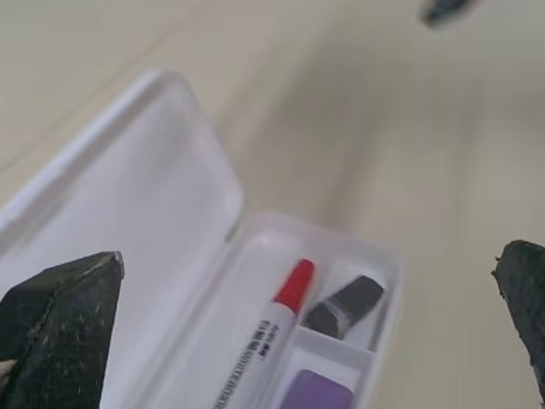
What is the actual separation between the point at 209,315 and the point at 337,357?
63mm

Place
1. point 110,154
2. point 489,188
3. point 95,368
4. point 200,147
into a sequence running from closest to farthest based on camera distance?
point 95,368 < point 110,154 < point 200,147 < point 489,188

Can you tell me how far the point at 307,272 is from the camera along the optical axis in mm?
276

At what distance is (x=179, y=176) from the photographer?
0.26 m

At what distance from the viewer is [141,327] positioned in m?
0.24

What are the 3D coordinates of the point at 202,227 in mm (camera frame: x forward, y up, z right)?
(275, -12, -35)

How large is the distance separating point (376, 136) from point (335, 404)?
0.640ft

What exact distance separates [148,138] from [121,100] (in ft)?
0.07

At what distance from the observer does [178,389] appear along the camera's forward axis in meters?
0.24

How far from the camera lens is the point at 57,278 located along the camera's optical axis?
8.1cm

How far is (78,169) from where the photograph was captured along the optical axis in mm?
211

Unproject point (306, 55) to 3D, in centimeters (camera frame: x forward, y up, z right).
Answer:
(44.2, 11.6, 2.6)

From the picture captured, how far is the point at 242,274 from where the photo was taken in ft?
0.92

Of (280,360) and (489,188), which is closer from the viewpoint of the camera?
(280,360)

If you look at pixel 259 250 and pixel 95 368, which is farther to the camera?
pixel 259 250

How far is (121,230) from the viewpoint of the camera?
231 millimetres

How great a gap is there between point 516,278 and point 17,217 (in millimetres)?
158

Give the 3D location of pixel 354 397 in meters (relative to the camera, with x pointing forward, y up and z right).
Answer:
(0.235, -0.082, 0.034)

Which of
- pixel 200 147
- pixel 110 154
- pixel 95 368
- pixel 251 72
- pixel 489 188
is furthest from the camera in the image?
pixel 251 72

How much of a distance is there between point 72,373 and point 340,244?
0.23 metres

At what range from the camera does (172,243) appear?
0.26 meters

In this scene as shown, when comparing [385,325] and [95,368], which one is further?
[385,325]

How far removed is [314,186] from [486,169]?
4.32 inches
